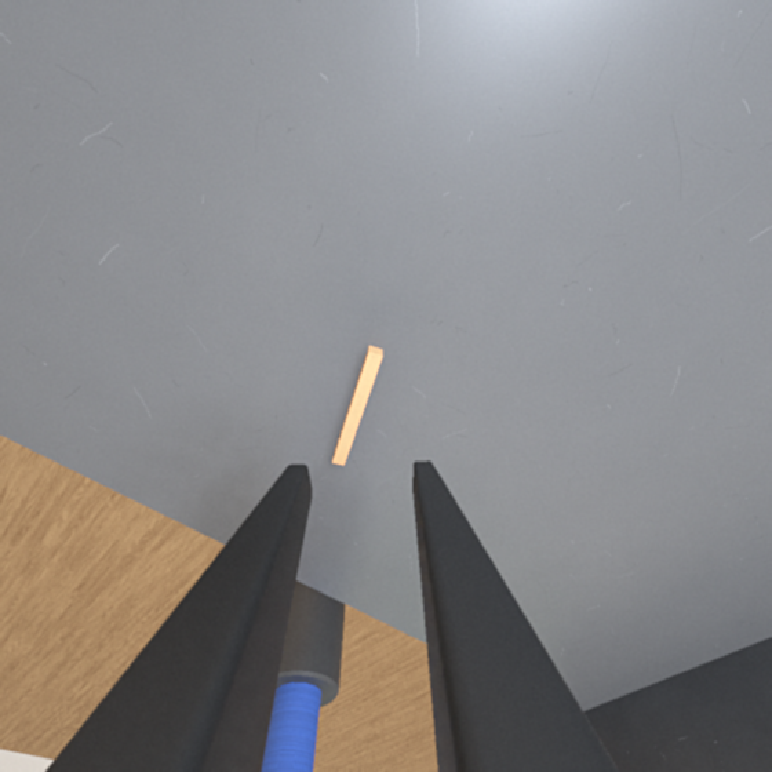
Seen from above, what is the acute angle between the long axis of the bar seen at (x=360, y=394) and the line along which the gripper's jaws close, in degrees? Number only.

70

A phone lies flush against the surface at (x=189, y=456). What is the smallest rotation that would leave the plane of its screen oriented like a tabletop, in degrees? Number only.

0

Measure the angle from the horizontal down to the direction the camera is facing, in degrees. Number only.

63

